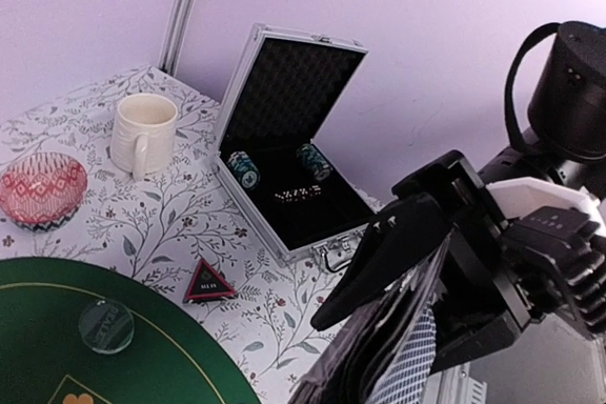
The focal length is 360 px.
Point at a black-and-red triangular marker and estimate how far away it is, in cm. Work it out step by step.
Pixel: (208, 285)
Opposite edges: (191, 279), (232, 297)
Size in pixels = √((232 − 191)² + (297 − 279)²) = 45 px
Physical size ≈ 5.2 cm
Distance from the camera = focal length × physical size / size in pixels = 360 × 5.2 / 45 = 41.6 cm
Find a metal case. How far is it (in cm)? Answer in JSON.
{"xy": [293, 74], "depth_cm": 48.8}
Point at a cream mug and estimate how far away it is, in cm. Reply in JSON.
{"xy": [143, 129], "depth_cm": 41.0}
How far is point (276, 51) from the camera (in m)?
0.42
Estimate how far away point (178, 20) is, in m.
0.64
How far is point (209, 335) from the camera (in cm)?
36.4
